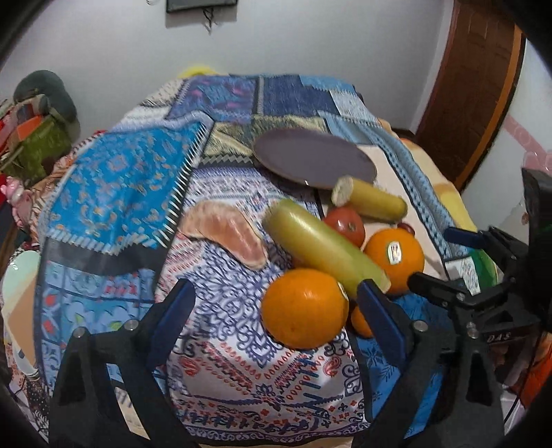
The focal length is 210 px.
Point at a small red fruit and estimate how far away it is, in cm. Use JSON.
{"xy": [344, 220], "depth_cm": 19.3}
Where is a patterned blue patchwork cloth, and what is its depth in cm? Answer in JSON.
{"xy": [116, 252], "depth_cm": 18.4}
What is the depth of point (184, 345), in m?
0.128
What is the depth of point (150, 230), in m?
0.192
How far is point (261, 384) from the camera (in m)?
0.121
